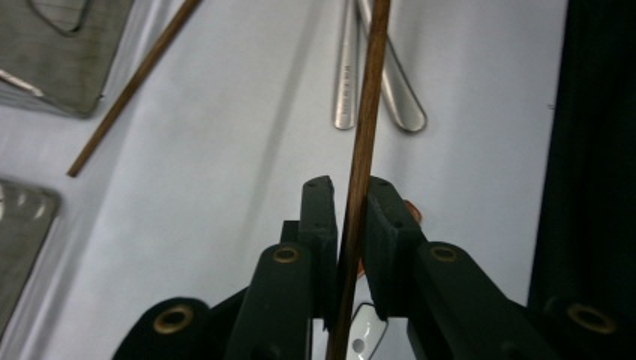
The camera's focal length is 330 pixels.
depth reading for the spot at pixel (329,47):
19.8 cm
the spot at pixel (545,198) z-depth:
17.5 cm
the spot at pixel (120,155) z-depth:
19.0 cm
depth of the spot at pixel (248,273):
17.4 cm
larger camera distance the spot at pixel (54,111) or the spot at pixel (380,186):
the spot at pixel (54,111)
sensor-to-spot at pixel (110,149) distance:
19.1 cm
